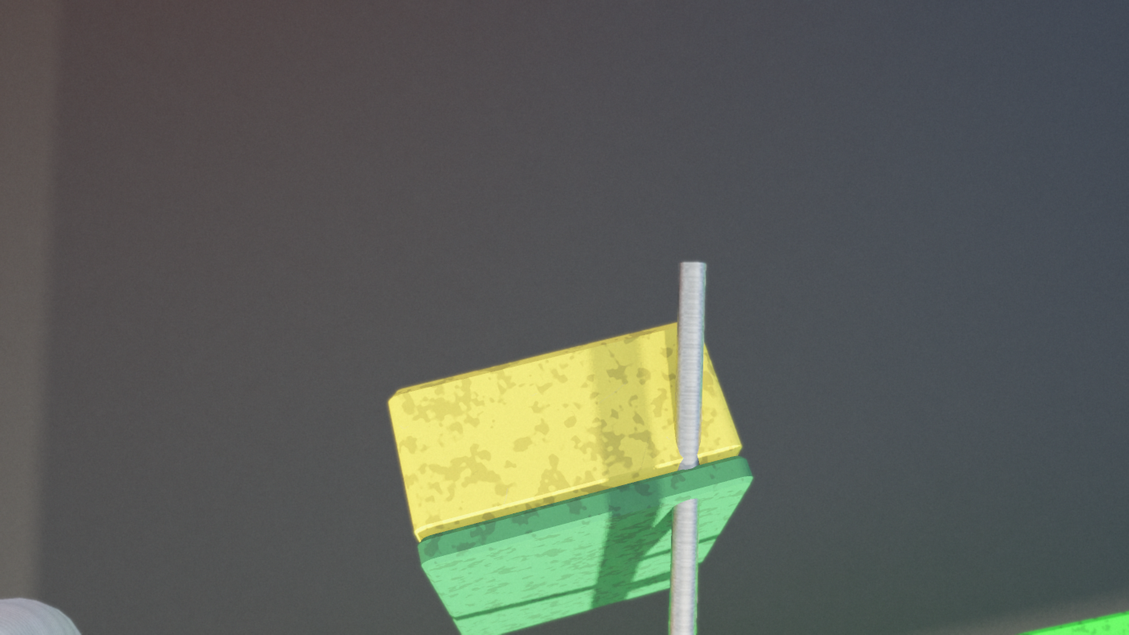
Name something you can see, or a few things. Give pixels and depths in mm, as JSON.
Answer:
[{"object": "sponge", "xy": [560, 479], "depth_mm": 202}]

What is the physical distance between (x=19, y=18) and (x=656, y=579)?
6.129ft

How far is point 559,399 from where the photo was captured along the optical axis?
21.0cm

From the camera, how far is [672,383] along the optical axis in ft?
0.694

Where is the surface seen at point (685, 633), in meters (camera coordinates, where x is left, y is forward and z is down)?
(-0.025, 0.202, 0.065)

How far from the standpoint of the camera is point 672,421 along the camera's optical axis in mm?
208

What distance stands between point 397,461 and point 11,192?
2.598 feet

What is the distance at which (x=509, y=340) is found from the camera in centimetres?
147.8

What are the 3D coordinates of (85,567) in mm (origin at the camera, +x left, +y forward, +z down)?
(644, 1321, 337)

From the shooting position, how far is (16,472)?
137.8 cm

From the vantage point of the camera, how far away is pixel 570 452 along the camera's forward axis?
0.672ft

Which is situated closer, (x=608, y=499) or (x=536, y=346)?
(x=608, y=499)

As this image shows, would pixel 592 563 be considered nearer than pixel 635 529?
No

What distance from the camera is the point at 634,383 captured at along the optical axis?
8.33 inches

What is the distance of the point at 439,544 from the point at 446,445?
0.021 m

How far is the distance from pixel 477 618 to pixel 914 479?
1254 millimetres

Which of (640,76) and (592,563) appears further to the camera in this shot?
(640,76)

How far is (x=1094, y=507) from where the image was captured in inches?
54.22
